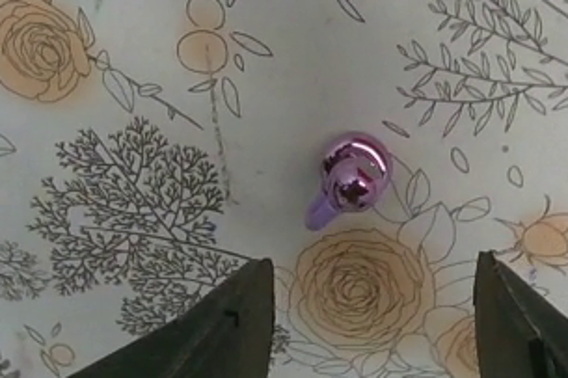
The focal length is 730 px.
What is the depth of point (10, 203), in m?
0.20
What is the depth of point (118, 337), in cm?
21.3
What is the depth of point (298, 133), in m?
0.19
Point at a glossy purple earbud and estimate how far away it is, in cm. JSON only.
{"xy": [356, 164], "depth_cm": 17.8}
